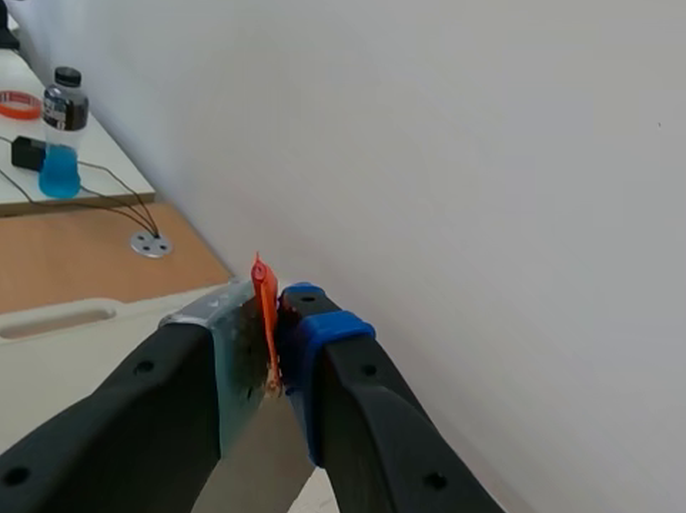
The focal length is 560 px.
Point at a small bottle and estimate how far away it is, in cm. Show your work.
Pixel: (64, 151)
Edges: (60, 197), (67, 66)
Size in pixels = √((67 - 60)² + (197 - 66)²) = 131 px
True size ≈ 22.2 cm
Depth = focal length · true size / size in pixels = 560 · 22.2 / 131 = 94.9 cm
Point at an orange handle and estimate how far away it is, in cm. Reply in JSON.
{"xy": [267, 312], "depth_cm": 12.4}
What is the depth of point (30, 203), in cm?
93.3
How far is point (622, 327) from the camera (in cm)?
53.9
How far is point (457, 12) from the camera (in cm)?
59.7
